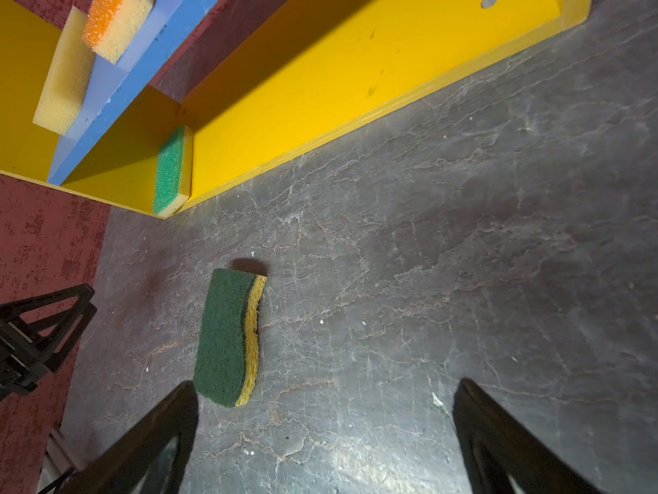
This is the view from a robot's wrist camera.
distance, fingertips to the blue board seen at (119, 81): 0.246 m.
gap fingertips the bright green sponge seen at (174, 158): 0.405 m.
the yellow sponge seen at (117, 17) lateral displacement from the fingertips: 0.142 m left.
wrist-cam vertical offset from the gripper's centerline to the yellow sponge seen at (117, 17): 0.131 m up.
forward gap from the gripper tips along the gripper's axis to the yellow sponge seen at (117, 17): 0.169 m.
